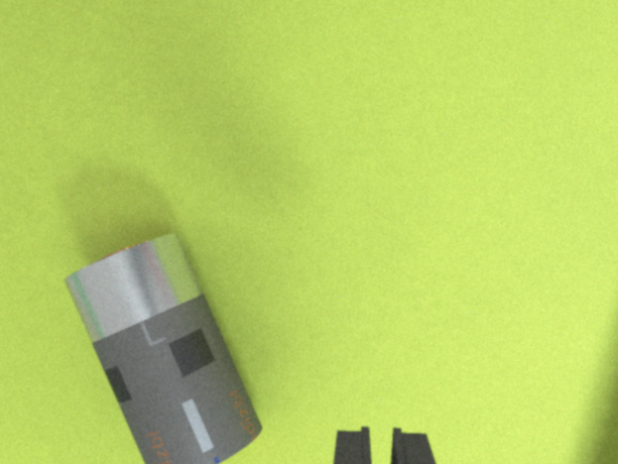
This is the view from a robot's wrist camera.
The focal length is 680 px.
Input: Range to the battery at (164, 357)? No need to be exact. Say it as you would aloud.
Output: eighteen centimetres
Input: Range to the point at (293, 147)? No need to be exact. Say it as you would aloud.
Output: nineteen centimetres
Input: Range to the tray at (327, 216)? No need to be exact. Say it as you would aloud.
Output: nineteen centimetres
